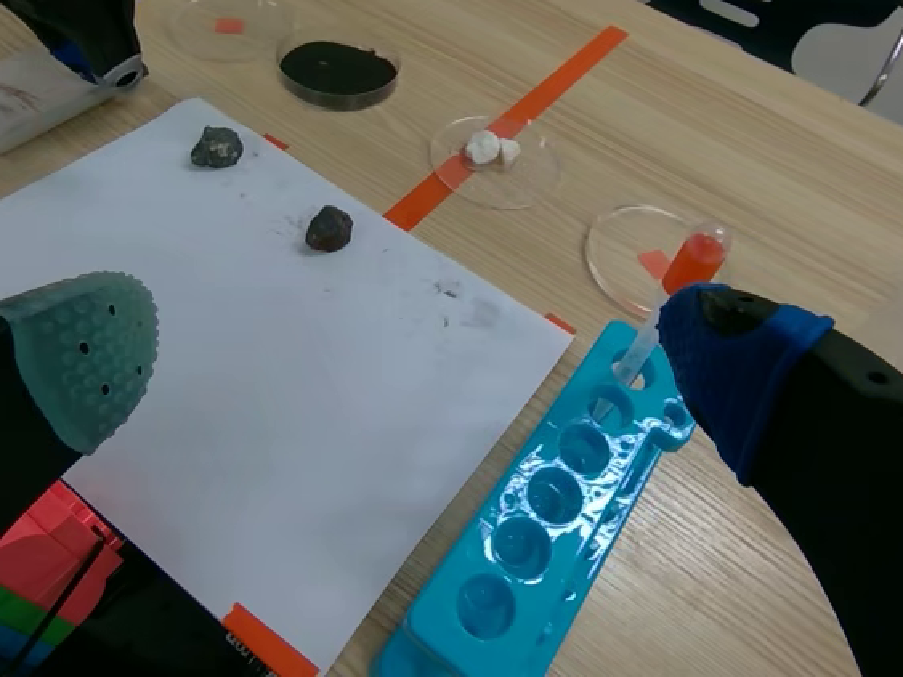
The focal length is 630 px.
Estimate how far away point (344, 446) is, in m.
0.283
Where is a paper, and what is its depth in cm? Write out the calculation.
Pixel: (332, 392)
Edge pixels: (94, 506), (333, 186)
Span in pixels = sqrt((333 - 94)**2 + (506 - 186)**2) = 399 px
Real span ~ 20.7 cm
Distance = focal length * real span / span in pixels = 630 * 20.7 / 399 = 32.7 cm
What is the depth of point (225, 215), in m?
0.353
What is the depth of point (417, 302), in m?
0.337
